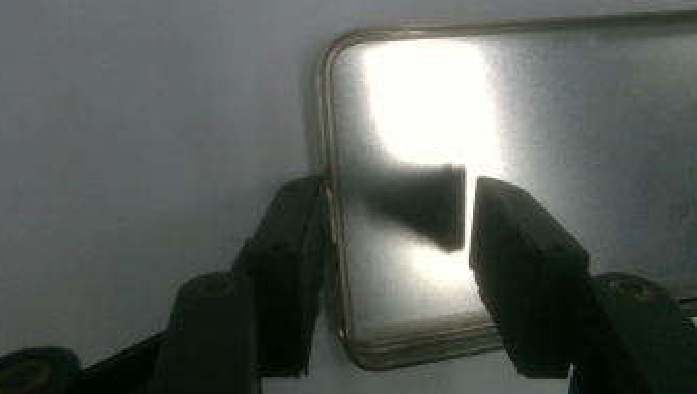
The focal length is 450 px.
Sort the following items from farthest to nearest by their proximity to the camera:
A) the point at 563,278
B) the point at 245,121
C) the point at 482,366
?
the point at 482,366
the point at 245,121
the point at 563,278

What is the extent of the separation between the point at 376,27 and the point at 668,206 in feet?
0.375

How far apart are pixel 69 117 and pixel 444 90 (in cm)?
9.9

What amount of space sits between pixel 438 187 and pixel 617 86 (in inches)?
2.48

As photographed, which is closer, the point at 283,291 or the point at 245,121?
the point at 283,291

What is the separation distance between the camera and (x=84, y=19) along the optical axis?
10.9 centimetres

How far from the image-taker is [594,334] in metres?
0.066

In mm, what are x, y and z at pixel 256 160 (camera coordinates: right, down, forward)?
(-25, -10, 124)

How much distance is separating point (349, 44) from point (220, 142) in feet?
0.142

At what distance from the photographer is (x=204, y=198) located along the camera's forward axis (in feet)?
0.409

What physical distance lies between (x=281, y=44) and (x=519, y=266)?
3.15 inches

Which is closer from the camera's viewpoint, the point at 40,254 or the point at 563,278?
the point at 563,278

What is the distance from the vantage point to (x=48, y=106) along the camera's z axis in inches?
4.43

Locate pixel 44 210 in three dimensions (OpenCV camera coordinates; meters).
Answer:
(-0.079, 0.003, 0.119)

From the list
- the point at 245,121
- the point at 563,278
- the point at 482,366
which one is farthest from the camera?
the point at 482,366

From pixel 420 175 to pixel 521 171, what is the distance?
0.032 meters

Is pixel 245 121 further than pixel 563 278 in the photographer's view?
Yes

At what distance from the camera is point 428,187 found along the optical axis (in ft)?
0.437

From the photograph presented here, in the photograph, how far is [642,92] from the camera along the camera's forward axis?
0.135 metres

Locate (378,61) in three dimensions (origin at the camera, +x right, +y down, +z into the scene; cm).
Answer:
(0.8, -3.7, 12.1)

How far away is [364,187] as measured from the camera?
0.426 ft

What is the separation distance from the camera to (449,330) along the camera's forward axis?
0.146m

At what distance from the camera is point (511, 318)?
0.083m
